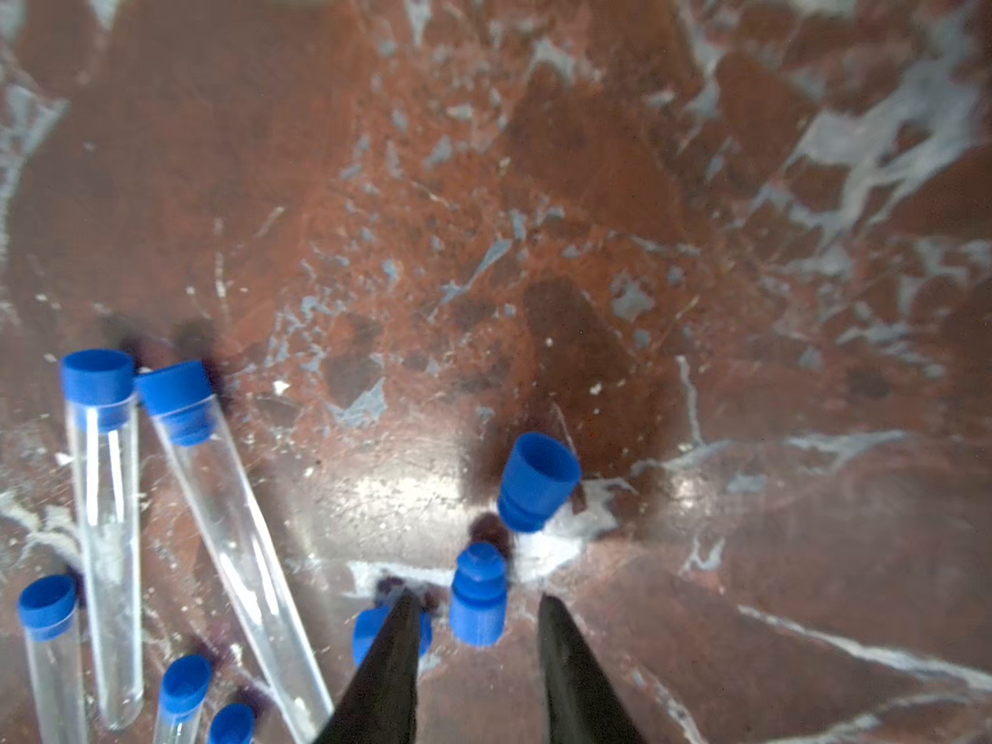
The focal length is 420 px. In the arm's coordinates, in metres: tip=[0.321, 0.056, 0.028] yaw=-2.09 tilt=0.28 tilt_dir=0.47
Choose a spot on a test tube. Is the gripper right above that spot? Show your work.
Test tube: at (94, 370)
Spot straight below the gripper: (488, 574)
Error right in the image ~ -0.110 m
Error up in the image ~ 0.042 m
Image right, in the arm's axes = (cos(yaw), sin(yaw)) = (cos(-2.09), sin(-2.09)) = (-0.496, -0.868)
Image up, in the arm's axes = (-sin(yaw), cos(yaw)) = (0.868, -0.496)
Move = error right * image right + error up * image up = -0.110 * (-0.496, -0.868) + 0.042 * (0.868, -0.496) = (0.091, 0.075) m
New position = tip + move = (0.321, 0.056) + (0.091, 0.075) = (0.412, 0.131) m
Distance to move = sqrt(0.091**2 + 0.075**2) = 0.118 m
Lined up (within 0.02 m)? 0.118 >= 0.02, so no
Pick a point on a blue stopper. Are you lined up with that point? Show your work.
Blue stopper: at (540, 476)
Spot straight below the gripper: (488, 574)
Error right in the image ~ 0.012 m
Error up in the image ~ 0.030 m
Image right, in the arm's axes = (cos(yaw), sin(yaw)) = (cos(-2.09), sin(-2.09)) = (-0.496, -0.868)
Image up, in the arm's axes = (-sin(yaw), cos(yaw)) = (0.868, -0.496)
Move = error right * image right + error up * image up = 0.012 * (-0.496, -0.868) + 0.030 * (0.868, -0.496) = (0.020, -0.025) m
New position = tip + move = (0.321, 0.056) + (0.020, -0.025) = (0.341, 0.031) m
Distance to move = sqrt(0.020**2 + (-0.025)**2) = 0.032 m
Lined up (within 0.02 m)? 0.032 >= 0.02, so no
